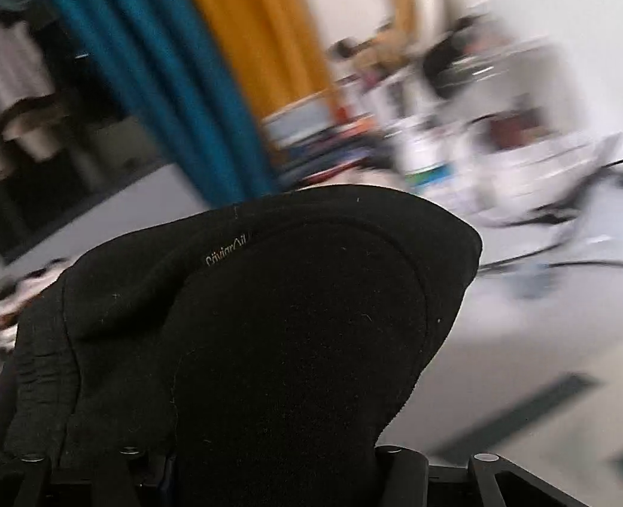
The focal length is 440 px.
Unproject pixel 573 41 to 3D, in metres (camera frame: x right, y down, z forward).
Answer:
(0.337, -0.277, 0.437)

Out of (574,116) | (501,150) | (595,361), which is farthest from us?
(501,150)

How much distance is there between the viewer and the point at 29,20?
1.676 metres

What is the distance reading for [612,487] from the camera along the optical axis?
200 millimetres

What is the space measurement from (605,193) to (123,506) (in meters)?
0.595

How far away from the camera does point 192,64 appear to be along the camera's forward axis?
1.124 m

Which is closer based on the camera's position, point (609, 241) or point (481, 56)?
point (609, 241)

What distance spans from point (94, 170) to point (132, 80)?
5.557ft

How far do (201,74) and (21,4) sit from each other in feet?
4.630

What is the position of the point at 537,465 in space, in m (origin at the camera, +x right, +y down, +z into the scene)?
(0.162, 0.138, 0.248)

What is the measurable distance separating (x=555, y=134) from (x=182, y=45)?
969mm

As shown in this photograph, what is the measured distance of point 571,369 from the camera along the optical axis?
0.999ft

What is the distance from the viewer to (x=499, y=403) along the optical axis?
0.310 meters

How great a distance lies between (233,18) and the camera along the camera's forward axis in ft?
3.701

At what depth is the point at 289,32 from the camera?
1.157 meters

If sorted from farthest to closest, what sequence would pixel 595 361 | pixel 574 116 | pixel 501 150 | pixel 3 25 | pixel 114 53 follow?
pixel 3 25
pixel 114 53
pixel 501 150
pixel 574 116
pixel 595 361

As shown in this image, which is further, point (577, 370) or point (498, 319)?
point (498, 319)

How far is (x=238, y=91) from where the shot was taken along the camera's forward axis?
3.919 feet

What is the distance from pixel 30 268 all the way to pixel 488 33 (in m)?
3.007

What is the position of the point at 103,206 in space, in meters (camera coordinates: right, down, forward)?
(-1.301, -0.326, 2.547)

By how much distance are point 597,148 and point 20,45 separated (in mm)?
2348

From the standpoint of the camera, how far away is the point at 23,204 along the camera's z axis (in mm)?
2515

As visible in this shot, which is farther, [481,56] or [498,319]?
[481,56]
